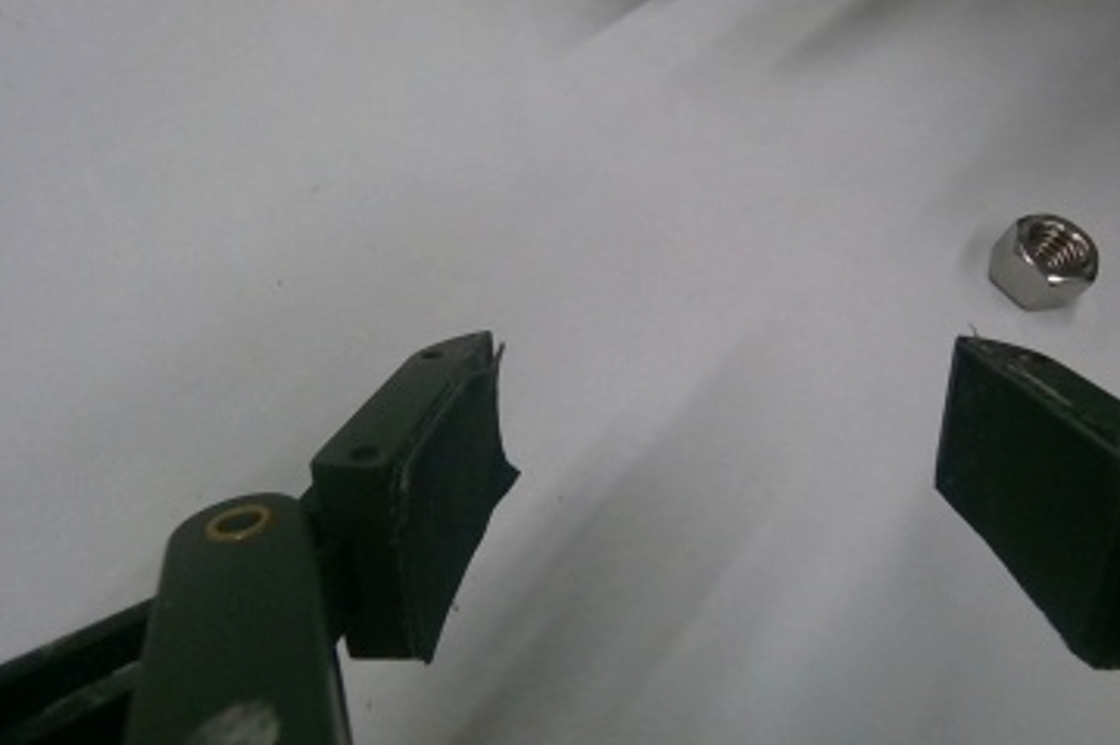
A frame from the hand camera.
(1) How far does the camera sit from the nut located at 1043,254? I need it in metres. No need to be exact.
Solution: ~0.16 metres
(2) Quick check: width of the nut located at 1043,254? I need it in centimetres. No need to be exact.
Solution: ~2 centimetres
